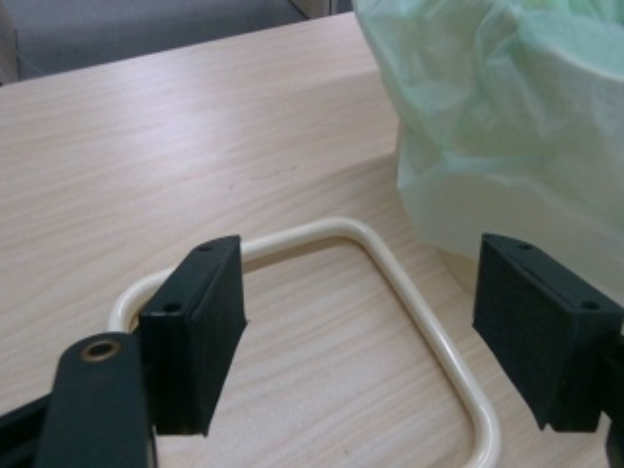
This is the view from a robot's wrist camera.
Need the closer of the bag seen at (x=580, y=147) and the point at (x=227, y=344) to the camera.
point at (x=227, y=344)
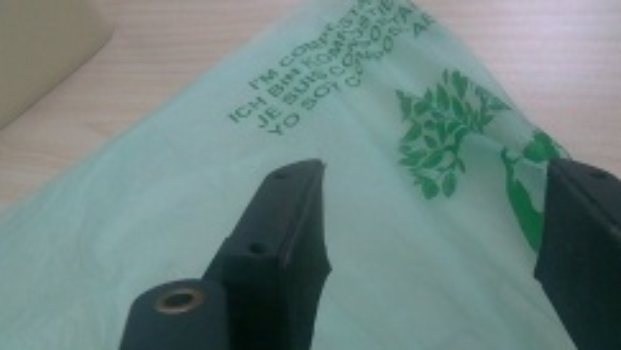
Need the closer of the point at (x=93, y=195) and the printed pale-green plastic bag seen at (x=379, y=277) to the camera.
printed pale-green plastic bag seen at (x=379, y=277)
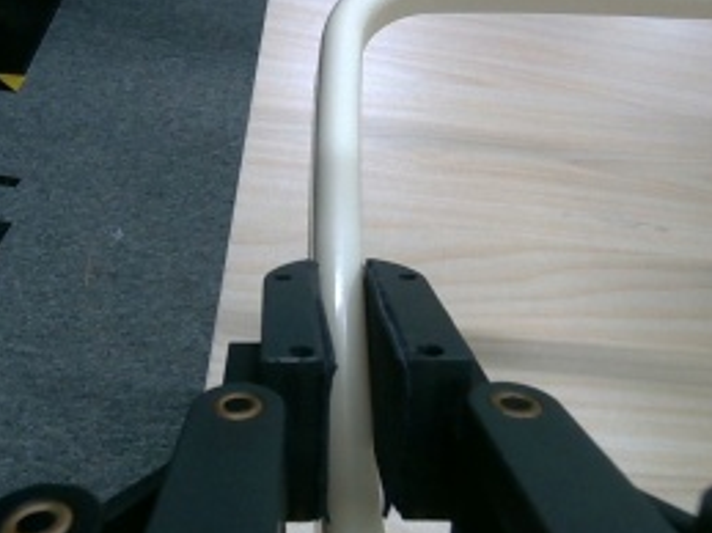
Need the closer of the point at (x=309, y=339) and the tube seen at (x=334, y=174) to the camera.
point at (x=309, y=339)
